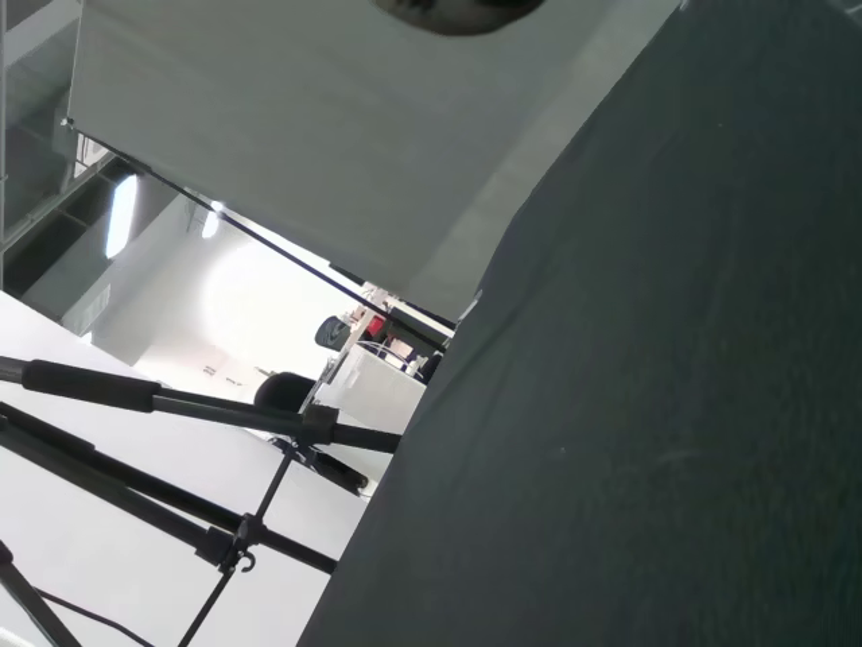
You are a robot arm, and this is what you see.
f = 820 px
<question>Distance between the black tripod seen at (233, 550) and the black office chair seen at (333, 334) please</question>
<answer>569 cm</answer>
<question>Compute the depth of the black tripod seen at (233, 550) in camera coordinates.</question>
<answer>89 cm</answer>
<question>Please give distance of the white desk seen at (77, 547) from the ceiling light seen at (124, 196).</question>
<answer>532 cm</answer>
